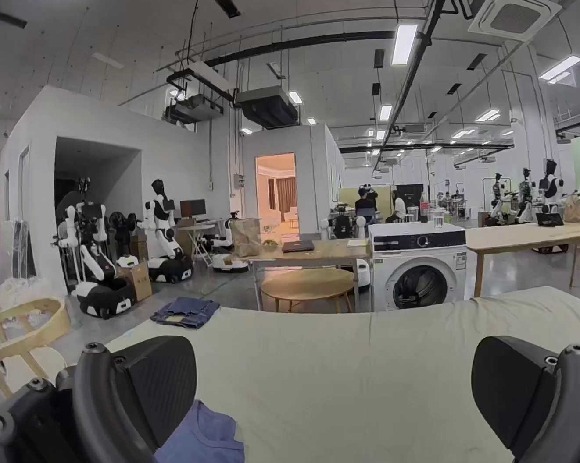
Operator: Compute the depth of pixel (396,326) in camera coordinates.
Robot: roughly 2.8 feet
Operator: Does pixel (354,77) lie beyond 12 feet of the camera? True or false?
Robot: true
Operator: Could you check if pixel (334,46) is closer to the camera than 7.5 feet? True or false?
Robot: false
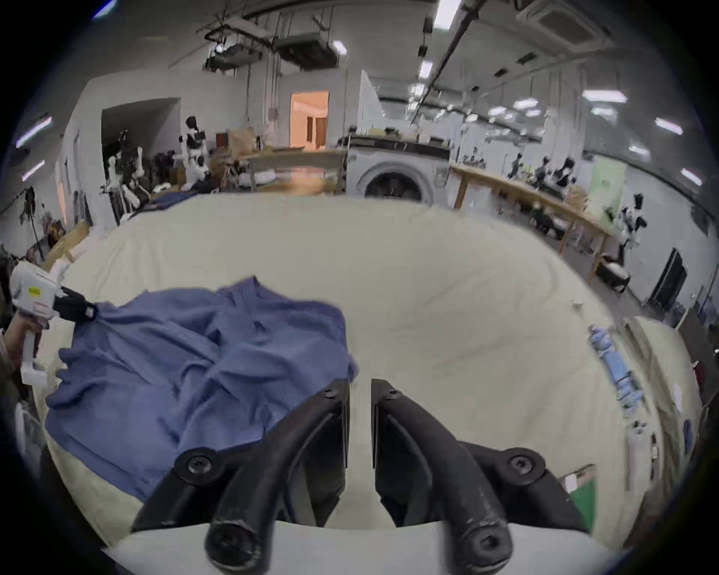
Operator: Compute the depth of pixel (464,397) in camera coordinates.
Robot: roughly 0.6 feet
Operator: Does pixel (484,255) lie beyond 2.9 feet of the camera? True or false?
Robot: false
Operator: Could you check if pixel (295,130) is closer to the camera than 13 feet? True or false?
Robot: false
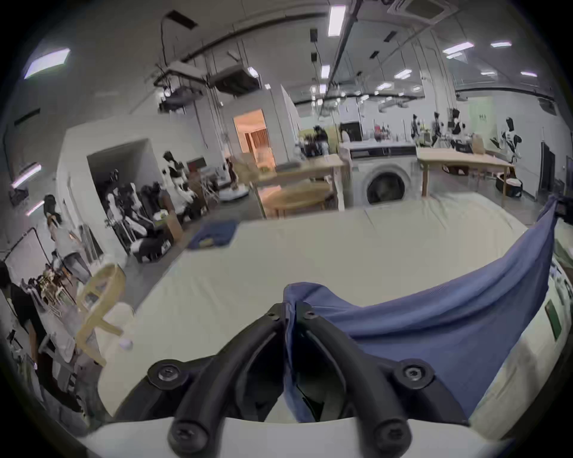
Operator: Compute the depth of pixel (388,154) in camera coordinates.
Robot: roughly 3.4 feet
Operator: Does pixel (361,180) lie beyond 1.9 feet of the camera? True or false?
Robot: true
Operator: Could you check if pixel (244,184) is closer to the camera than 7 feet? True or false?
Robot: true
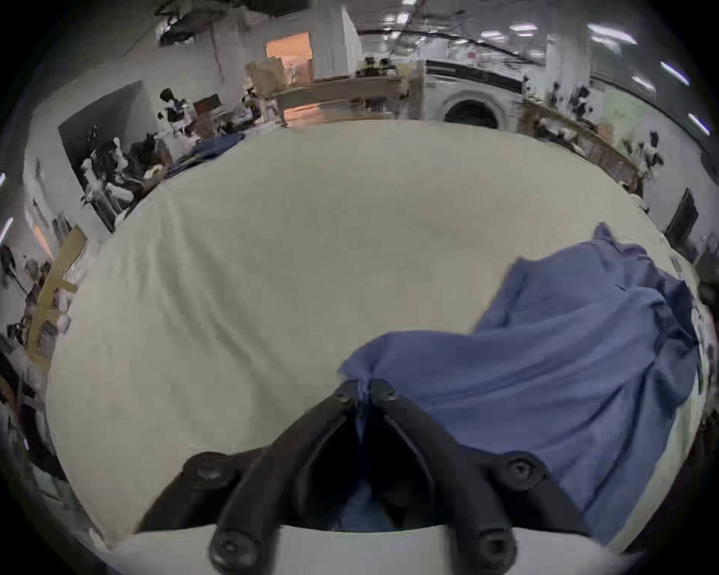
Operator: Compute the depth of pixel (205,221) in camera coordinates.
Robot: roughly 0.8 feet
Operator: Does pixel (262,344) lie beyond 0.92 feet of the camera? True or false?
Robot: false
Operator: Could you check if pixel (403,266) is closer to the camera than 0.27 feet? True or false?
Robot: false
